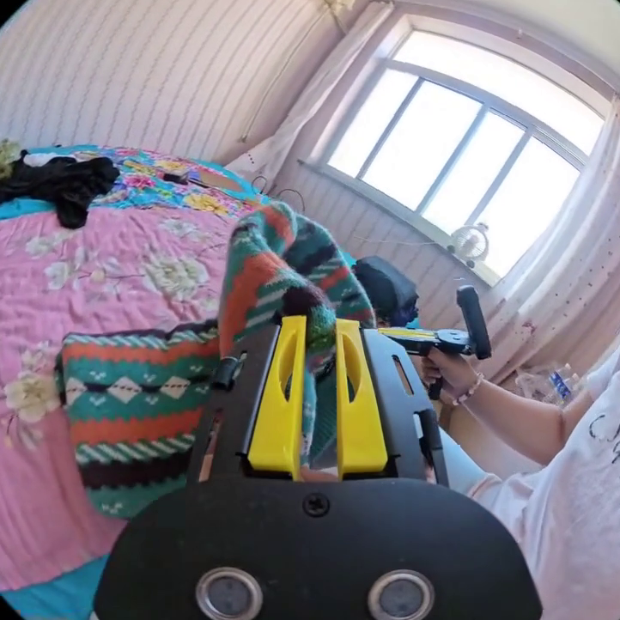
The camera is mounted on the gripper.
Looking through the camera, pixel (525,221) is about 119 centimeters away.
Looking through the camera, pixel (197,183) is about 115 centimeters away.
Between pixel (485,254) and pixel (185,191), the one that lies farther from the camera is pixel (485,254).
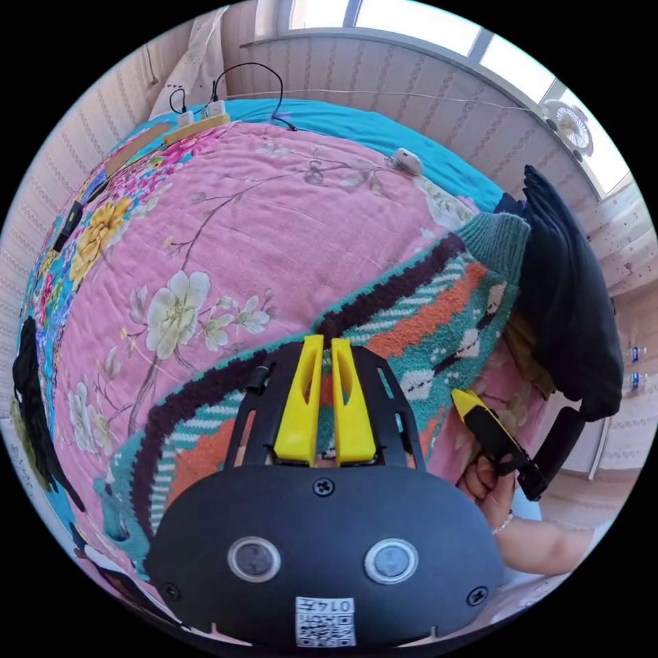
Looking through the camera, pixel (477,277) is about 19 centimeters away.
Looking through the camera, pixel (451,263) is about 20 centimeters away.
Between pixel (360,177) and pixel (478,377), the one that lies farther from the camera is pixel (360,177).
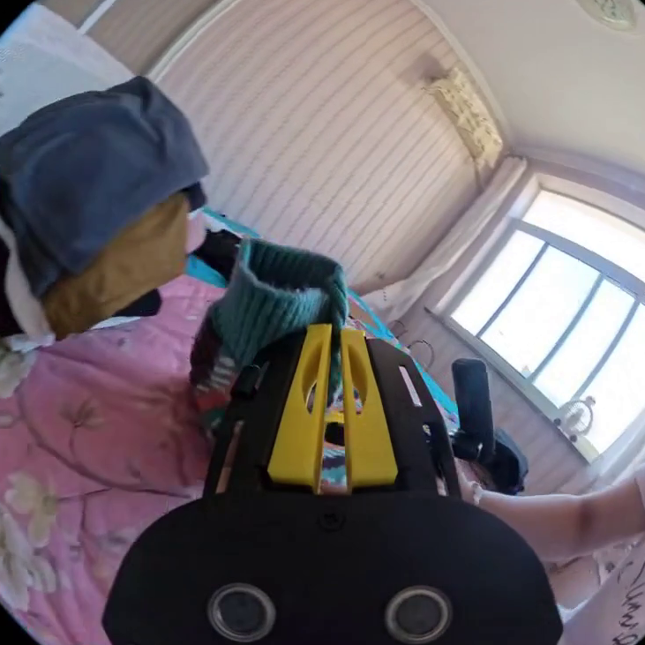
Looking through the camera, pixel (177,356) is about 42 centimeters away.
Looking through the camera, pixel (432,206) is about 207 centimeters away.
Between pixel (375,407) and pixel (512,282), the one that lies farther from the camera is pixel (512,282).
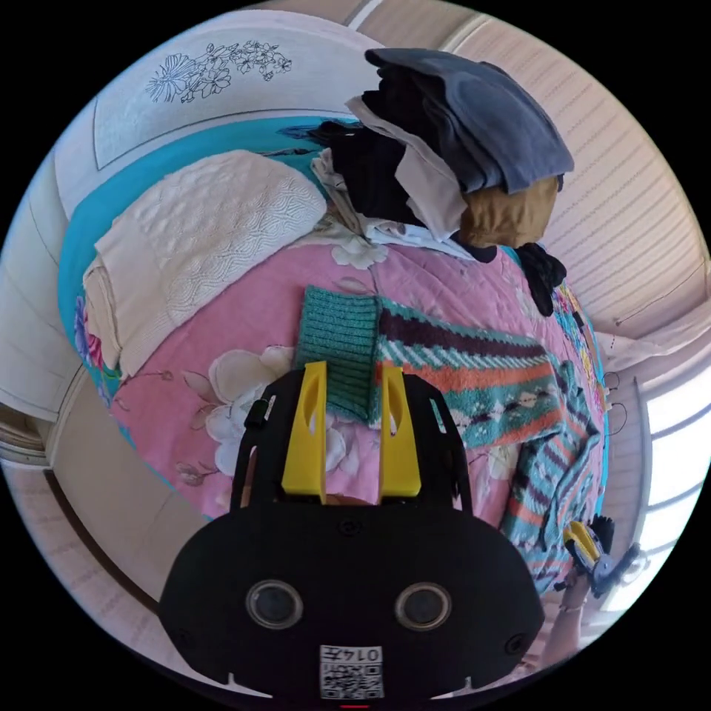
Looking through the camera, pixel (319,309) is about 21 centimeters away.
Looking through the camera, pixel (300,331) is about 20 centimeters away.
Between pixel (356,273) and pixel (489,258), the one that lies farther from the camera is pixel (489,258).
